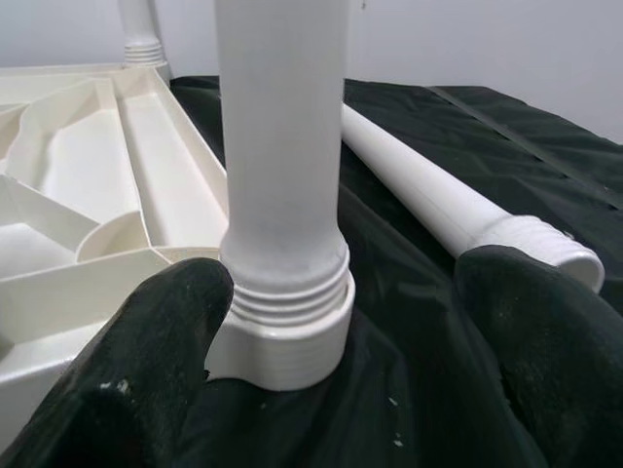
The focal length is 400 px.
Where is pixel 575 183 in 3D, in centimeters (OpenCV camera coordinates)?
(21.8, -3.6, 32.2)

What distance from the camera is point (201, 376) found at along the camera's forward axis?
0.262ft

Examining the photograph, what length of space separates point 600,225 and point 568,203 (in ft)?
0.11

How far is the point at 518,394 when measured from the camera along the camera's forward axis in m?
0.08

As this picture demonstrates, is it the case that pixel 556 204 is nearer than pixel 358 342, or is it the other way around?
pixel 358 342

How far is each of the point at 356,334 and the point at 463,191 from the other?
0.10 m

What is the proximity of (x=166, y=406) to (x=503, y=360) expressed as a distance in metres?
0.07

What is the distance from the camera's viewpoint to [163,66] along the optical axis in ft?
1.75

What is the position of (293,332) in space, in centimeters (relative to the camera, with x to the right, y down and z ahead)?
(-0.6, 3.2, 12.1)

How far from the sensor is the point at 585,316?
0.213 feet

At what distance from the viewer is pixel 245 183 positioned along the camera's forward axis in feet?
0.35

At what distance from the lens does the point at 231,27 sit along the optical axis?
0.09 meters

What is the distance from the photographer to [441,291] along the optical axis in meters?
0.18

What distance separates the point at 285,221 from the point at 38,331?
9.8cm

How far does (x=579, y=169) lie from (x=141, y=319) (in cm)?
40.0

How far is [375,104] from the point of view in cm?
53.6

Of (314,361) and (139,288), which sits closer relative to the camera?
(139,288)

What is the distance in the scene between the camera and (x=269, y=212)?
0.358 ft

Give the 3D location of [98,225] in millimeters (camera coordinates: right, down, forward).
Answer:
(-92, -1, 169)

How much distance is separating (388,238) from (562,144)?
0.30 metres

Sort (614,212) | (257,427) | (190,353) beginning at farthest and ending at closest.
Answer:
(614,212) → (257,427) → (190,353)

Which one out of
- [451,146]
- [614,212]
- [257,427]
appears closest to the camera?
[257,427]

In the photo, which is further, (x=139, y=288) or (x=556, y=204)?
(x=556, y=204)
